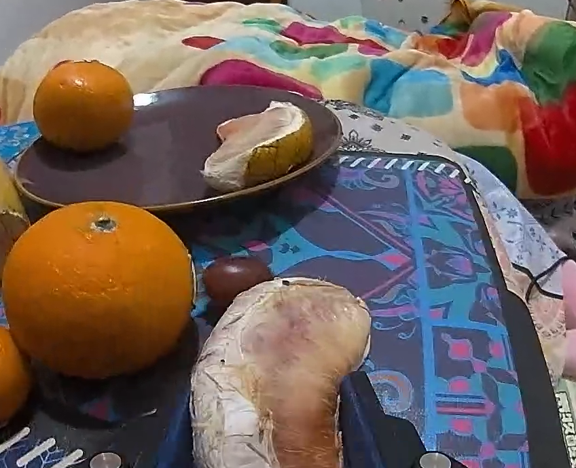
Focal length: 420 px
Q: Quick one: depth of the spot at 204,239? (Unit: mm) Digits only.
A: 184
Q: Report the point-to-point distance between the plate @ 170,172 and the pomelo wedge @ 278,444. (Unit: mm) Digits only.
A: 171
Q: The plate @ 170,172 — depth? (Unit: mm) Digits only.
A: 224
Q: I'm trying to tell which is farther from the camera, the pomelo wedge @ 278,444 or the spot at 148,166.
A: spot at 148,166
